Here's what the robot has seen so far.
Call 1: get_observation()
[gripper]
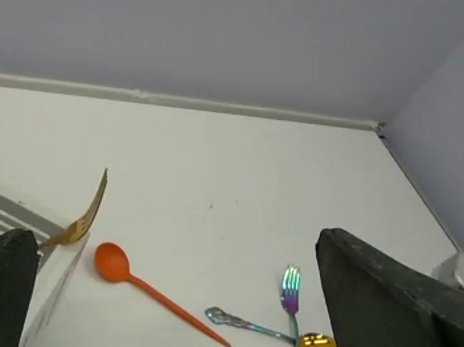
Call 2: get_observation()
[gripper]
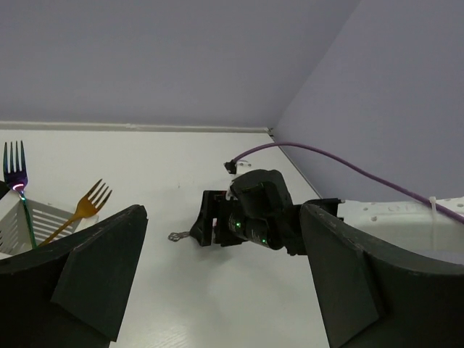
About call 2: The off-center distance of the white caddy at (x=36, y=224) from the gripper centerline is 25.8 cm left.
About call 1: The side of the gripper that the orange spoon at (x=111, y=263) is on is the left.
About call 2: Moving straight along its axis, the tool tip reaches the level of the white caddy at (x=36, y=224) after 10.7 cm.
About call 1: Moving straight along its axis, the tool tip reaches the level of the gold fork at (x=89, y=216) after 14.1 cm.
